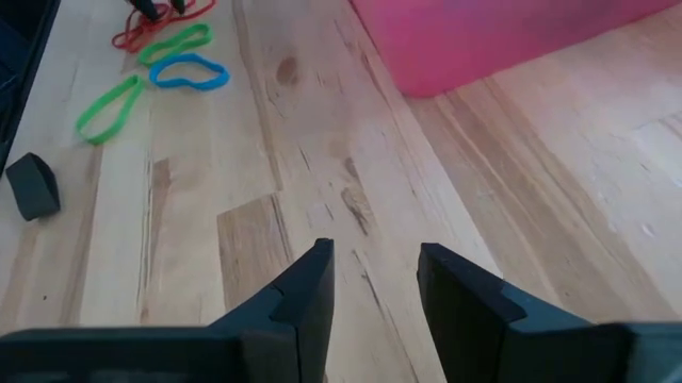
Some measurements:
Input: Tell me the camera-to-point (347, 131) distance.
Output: 21.5 centimetres.
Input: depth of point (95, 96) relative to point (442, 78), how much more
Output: 8.8 centimetres.
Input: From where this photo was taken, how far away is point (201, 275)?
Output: 18.9 centimetres.
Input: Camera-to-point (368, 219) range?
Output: 18.2 centimetres.
